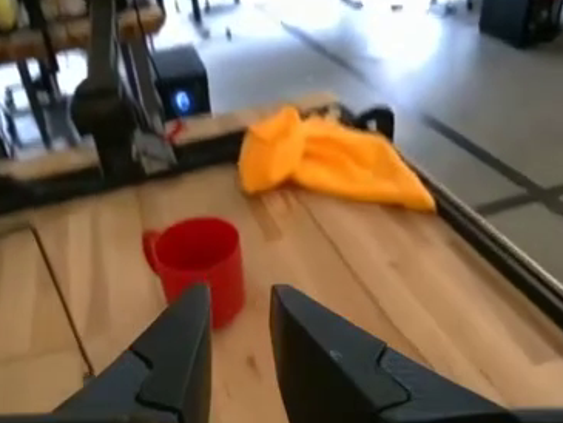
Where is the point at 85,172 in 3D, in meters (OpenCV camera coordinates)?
(-0.308, -0.062, 0.758)

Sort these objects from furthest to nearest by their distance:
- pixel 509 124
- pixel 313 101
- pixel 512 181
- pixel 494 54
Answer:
pixel 494 54 → pixel 509 124 → pixel 512 181 → pixel 313 101

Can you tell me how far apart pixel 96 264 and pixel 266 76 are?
3.010 metres

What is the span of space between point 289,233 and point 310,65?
308.1 cm

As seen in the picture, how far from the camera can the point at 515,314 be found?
0.515 meters

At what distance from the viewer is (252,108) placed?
925 millimetres

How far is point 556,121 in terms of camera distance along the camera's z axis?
267.3 centimetres

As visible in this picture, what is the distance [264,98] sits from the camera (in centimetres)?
316.3

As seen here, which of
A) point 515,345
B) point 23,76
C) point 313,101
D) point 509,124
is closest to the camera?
point 515,345

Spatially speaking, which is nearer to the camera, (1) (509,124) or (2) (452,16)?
(1) (509,124)

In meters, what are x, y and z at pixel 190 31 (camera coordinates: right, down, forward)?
(-0.819, -1.605, 4.441)

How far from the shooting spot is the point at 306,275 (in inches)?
22.44

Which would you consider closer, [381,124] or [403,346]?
[403,346]

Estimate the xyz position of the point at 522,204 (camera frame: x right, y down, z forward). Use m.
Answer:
(0.928, -0.026, 2.128)

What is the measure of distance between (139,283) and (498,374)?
37.0cm

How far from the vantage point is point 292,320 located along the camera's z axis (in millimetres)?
93

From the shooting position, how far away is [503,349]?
0.481 meters

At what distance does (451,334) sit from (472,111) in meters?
2.545

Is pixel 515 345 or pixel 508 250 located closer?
pixel 515 345

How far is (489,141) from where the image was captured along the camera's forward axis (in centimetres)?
254.7

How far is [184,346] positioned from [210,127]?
0.823 metres

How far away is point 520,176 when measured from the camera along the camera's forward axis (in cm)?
228.4

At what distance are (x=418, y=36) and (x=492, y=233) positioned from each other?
356.5cm
